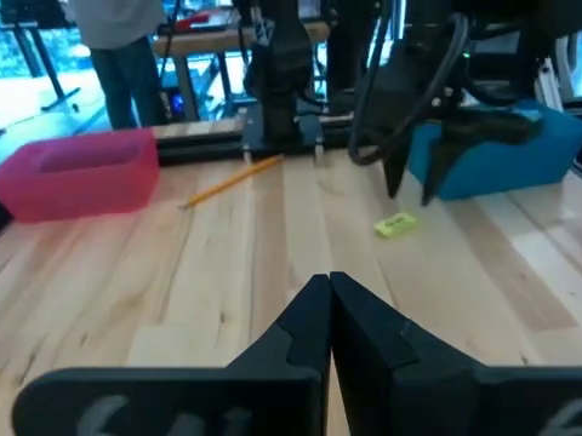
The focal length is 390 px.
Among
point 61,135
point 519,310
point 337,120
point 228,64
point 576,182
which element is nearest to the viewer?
point 519,310

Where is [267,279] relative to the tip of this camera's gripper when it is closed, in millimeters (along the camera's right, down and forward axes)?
(-32, 38, 264)

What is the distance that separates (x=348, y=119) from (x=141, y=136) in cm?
32.0

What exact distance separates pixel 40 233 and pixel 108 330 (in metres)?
0.22

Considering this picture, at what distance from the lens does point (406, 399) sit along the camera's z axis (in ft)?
0.17

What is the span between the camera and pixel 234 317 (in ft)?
1.10

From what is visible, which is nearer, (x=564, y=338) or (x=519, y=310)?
(x=564, y=338)

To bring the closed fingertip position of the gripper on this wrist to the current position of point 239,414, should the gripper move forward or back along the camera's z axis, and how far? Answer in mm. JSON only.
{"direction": "back", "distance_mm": 74}

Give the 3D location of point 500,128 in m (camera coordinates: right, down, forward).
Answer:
(0.156, -0.067, 0.292)

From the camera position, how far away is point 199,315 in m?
0.34

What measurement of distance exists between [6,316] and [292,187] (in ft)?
1.10

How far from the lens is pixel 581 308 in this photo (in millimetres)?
310

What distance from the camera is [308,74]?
550 mm

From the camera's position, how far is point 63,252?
0.44 m

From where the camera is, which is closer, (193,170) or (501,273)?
(501,273)

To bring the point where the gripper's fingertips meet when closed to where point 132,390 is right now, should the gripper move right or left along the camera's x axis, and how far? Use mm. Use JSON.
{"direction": "left", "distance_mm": 24}

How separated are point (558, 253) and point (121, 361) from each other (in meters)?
0.40

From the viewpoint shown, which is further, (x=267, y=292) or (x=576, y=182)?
(x=576, y=182)

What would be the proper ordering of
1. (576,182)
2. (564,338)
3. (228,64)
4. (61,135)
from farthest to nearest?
(61,135)
(228,64)
(576,182)
(564,338)

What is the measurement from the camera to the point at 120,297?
0.37m

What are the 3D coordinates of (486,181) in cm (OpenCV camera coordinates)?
(22.4, -4.3, 45.0)

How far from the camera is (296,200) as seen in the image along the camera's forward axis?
48.9 cm

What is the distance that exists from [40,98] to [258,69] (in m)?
4.11

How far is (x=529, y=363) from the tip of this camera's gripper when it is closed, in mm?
243

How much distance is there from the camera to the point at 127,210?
19.64 inches

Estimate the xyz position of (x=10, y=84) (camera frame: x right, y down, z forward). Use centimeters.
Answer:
(-280.8, -134.1, 388.8)
